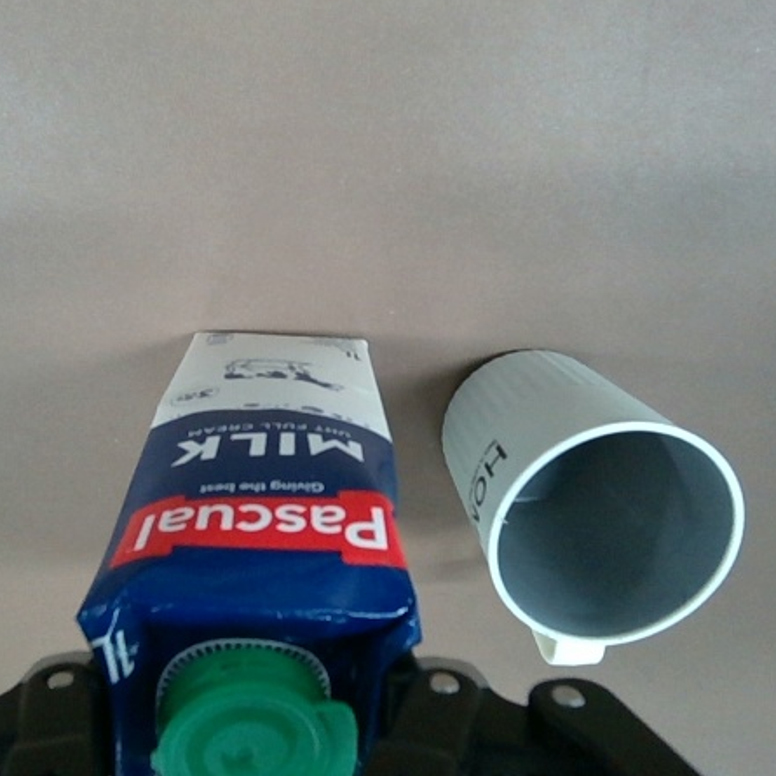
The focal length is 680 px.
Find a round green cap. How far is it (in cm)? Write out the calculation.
Pixel: (257, 743)
Opposite edges: (157, 721), (354, 721)
Span in pixels = 354 - 157 = 197 px
True span ≈ 3.4 cm
Distance from the camera = focal length · true span / span in pixels = 680 · 3.4 / 197 = 11.7 cm
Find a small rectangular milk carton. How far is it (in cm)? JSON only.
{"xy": [260, 562], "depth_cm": 12.6}
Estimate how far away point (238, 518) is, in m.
0.138
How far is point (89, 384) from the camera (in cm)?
30.1
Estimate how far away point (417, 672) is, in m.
0.121
